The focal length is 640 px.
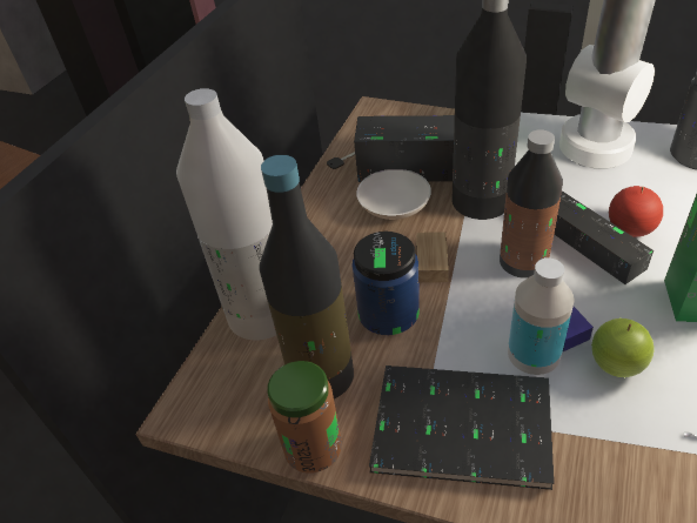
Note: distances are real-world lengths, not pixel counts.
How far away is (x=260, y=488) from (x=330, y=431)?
824 mm

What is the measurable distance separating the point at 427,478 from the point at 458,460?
3.8cm

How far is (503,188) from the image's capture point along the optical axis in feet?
2.94

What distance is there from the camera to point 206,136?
24.77 inches

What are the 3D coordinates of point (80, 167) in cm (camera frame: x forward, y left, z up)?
(72.4, 28.8, 10.1)

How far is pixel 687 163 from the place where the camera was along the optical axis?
0.96m

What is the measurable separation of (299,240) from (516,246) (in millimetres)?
339

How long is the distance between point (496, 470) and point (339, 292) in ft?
0.79

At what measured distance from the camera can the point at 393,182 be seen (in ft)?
3.25

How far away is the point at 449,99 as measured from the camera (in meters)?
2.81

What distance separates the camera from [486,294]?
82.3cm

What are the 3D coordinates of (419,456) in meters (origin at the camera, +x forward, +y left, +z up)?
(0.655, -0.073, -0.201)

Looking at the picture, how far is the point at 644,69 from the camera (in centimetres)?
89.1

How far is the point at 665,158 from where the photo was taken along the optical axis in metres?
0.99

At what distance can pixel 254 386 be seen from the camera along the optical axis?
757mm

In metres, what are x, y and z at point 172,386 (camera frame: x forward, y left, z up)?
(0.769, 0.205, -0.146)

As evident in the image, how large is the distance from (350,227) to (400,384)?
0.970ft
